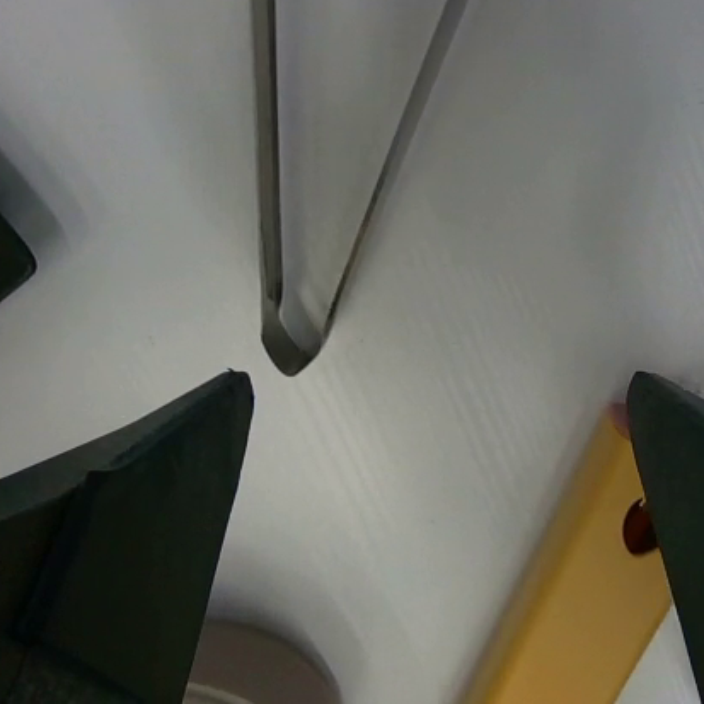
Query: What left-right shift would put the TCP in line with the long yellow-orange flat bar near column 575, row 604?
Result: 2.0 in to the right
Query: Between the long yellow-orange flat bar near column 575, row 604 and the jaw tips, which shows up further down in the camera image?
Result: the long yellow-orange flat bar near column 575, row 604
